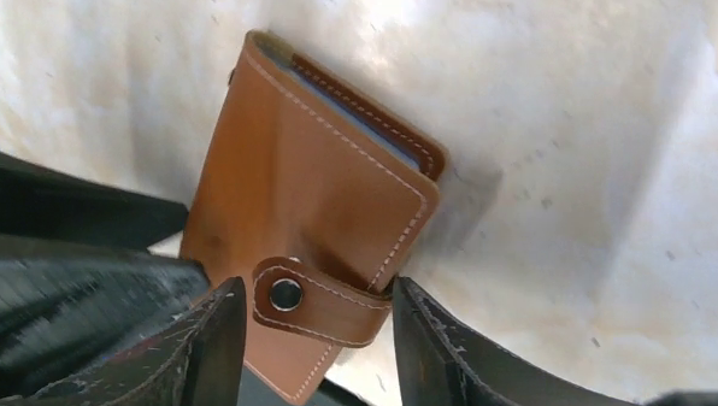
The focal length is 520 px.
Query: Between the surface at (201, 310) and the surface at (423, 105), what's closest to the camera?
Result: surface at (201, 310)
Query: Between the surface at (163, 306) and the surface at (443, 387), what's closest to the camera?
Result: surface at (443, 387)
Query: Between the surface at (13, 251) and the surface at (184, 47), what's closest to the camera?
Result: surface at (13, 251)
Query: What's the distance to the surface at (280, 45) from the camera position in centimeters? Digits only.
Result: 16.3
